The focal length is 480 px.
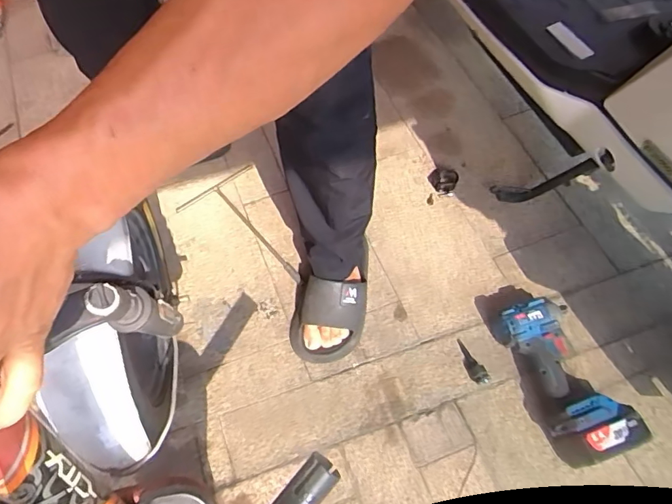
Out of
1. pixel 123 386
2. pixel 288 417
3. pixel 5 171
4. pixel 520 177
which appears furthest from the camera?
pixel 520 177

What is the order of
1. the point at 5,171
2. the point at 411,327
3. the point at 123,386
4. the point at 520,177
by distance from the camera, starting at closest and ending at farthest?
the point at 5,171
the point at 123,386
the point at 411,327
the point at 520,177

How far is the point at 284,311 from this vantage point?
2.809 feet

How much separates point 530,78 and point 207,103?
0.757m

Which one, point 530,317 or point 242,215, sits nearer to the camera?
point 530,317

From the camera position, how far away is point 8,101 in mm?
1033

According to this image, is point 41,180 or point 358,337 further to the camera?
point 358,337

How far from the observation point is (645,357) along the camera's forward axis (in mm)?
889

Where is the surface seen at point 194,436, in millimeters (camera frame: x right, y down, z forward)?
(-226, 295, 750)

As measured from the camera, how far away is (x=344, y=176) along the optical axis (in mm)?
632

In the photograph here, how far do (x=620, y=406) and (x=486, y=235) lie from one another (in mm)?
364

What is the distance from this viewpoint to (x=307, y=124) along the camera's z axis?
562mm

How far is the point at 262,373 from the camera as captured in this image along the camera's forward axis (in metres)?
0.802

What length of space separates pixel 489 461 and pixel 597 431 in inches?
6.45

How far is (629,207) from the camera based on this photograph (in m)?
1.046

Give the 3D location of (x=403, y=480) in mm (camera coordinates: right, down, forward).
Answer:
(102, 351, 743)

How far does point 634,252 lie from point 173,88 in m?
1.042

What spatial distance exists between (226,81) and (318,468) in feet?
1.091

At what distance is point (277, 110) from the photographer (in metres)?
0.222

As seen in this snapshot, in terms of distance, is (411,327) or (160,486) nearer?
(160,486)

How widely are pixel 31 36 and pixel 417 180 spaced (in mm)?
985

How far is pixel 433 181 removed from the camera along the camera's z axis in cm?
100.6

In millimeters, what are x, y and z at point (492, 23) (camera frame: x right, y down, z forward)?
(270, -396, 852)
